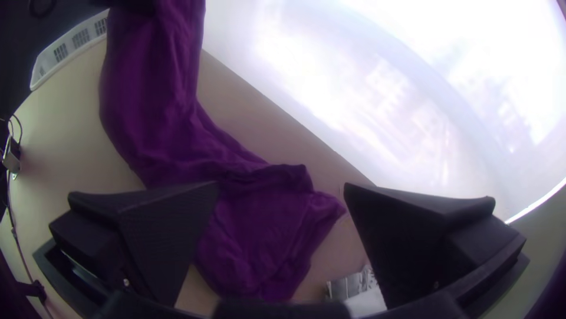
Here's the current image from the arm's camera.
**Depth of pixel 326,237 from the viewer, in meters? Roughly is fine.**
About 0.31 m.

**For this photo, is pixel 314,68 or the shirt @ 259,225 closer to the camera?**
The shirt @ 259,225.

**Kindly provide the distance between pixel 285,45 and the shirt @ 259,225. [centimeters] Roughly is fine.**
About 56 cm.

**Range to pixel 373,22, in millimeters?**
About 409 mm.

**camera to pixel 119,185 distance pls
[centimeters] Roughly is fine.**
About 26 cm.

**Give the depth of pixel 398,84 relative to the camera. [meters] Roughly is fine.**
About 0.46 m.

